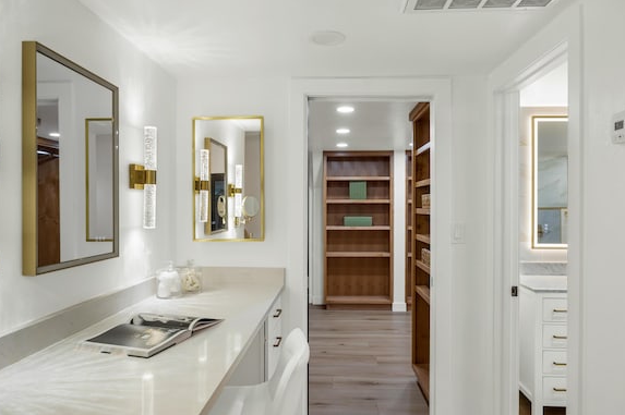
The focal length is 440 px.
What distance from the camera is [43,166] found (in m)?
1.50

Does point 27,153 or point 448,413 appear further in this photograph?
point 448,413

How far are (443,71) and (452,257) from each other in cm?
112

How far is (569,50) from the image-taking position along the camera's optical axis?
1723 mm

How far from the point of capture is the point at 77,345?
1.51 m

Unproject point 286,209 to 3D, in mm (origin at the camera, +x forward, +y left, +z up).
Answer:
(2758, 165, -14)

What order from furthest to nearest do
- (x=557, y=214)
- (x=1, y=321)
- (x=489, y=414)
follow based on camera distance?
(x=557, y=214), (x=489, y=414), (x=1, y=321)

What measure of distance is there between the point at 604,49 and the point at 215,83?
6.73ft

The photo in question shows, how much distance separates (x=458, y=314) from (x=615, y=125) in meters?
1.55

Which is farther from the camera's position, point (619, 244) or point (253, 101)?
point (253, 101)

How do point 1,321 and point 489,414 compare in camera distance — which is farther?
point 489,414

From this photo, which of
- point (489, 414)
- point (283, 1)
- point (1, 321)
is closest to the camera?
point (1, 321)

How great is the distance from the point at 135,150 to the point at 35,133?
2.47ft

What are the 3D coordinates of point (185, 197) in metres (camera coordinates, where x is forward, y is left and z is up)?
(2.78, 0.80, 0.06)

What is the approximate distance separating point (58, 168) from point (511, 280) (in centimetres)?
232

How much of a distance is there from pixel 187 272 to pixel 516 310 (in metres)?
1.89

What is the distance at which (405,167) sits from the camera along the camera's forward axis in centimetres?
628

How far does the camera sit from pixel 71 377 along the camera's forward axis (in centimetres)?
126

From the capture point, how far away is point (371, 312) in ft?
20.0

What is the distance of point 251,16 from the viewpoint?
1845 millimetres

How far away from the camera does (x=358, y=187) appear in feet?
21.1

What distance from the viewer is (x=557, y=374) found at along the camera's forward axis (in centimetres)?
292

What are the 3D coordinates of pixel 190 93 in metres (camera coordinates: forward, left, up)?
(2.76, 0.77, 0.72)
